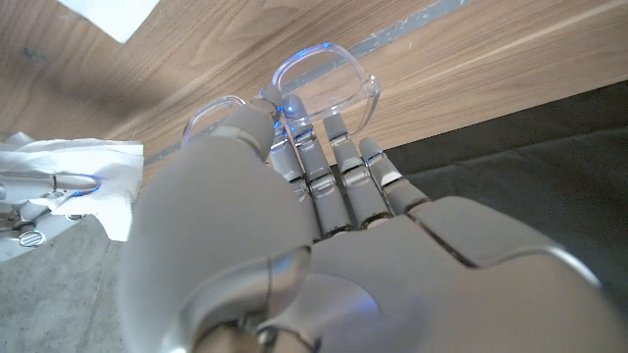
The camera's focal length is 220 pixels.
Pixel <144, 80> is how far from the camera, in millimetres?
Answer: Depth: 325 millimetres.
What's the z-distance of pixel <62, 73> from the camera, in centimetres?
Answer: Roughly 30.9 centimetres from the viewpoint.
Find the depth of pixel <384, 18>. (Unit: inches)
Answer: It's roughly 10.2 inches from the lens.
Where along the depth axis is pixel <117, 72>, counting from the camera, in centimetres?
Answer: Approximately 31.0 centimetres.
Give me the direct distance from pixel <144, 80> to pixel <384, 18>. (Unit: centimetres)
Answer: It comes to 34.3 centimetres.
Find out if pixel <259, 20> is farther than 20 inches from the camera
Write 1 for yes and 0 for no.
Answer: 0
